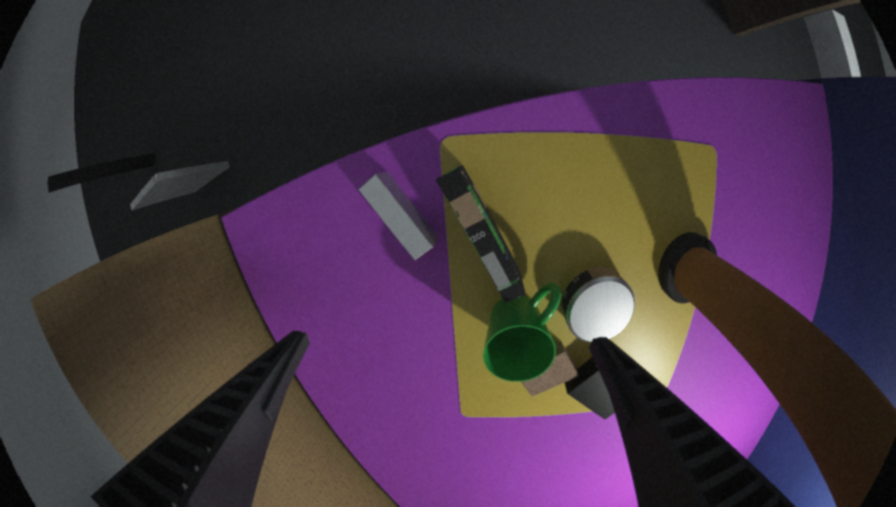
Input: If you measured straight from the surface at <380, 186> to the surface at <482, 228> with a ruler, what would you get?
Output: Around 108 millimeters.
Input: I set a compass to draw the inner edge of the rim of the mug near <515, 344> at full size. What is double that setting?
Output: Around 70 millimeters.
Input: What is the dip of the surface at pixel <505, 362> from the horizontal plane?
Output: Around 85 degrees.
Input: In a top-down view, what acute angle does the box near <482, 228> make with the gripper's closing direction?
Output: Around 59 degrees.
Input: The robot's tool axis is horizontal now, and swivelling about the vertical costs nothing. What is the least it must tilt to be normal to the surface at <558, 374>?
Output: Around 90 degrees.
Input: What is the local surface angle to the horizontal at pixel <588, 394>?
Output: Around 0 degrees.
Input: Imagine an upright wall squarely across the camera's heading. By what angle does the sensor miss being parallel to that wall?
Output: Around 69 degrees.
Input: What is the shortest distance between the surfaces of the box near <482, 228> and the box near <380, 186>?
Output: Around 41 millimeters.
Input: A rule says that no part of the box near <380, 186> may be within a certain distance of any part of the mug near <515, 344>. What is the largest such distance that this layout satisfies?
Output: Around 99 millimeters.
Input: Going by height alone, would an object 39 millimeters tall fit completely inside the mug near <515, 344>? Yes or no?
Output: Yes.
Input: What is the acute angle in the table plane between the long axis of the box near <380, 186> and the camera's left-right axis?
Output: Around 52 degrees.
